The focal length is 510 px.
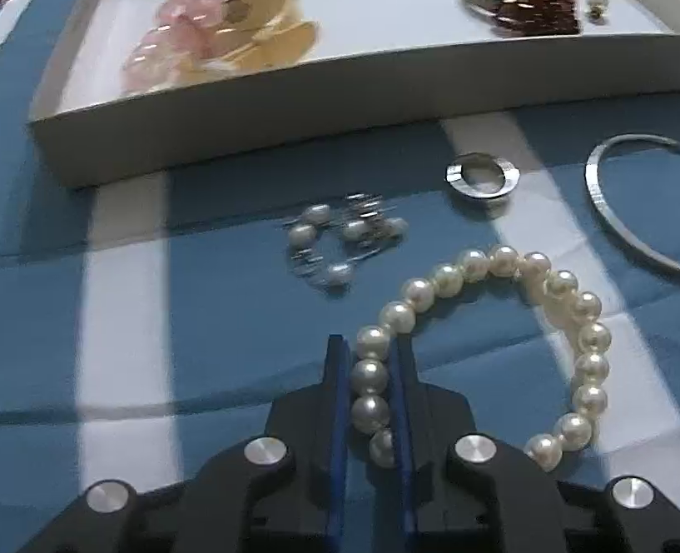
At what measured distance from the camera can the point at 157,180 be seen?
0.173 m

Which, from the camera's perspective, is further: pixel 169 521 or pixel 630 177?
pixel 630 177

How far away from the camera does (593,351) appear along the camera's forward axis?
124mm

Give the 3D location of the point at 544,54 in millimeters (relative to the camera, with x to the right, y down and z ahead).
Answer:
(74, -79, 162)

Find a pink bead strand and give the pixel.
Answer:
(194, 17)

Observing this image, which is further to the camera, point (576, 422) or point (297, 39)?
point (297, 39)

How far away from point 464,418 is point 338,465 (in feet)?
0.083

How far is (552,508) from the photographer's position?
6.4 centimetres

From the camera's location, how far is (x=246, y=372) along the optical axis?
13.2 centimetres

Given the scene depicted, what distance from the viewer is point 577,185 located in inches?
6.40

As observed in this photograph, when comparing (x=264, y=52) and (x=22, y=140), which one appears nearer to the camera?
(x=264, y=52)

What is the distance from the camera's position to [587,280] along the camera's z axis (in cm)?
14.1

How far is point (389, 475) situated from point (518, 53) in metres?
0.143

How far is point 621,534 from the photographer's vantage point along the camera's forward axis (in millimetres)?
59

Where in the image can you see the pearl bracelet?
[570,325]

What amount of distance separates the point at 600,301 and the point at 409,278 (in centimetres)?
5.6

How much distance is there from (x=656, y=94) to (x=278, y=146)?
171 millimetres

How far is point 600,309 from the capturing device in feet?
0.428

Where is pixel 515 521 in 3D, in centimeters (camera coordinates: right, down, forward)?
(2.4, 3.5, 6.3)
